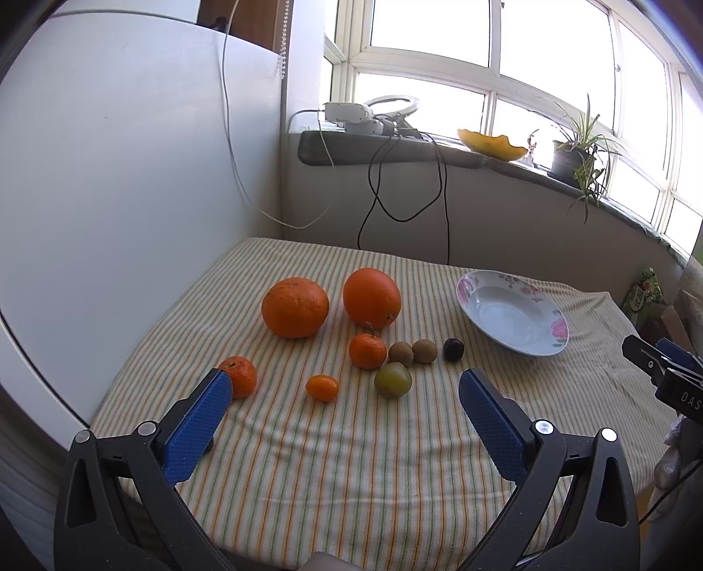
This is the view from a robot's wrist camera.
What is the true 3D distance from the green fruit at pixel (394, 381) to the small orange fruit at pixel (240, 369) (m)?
The estimated distance from the small orange fruit at pixel (240, 369) to the green fruit at pixel (394, 381) is 0.132 metres.
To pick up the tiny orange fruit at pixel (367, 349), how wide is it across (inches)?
Edge to edge, the tiny orange fruit at pixel (367, 349) spans 1.4 inches.
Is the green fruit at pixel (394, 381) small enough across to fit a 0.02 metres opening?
no
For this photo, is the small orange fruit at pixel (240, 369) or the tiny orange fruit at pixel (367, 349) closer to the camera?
Out of the small orange fruit at pixel (240, 369) and the tiny orange fruit at pixel (367, 349), closest to the camera is the small orange fruit.
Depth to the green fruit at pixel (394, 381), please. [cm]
The green fruit at pixel (394, 381) is at a depth of 22.0 centimetres.
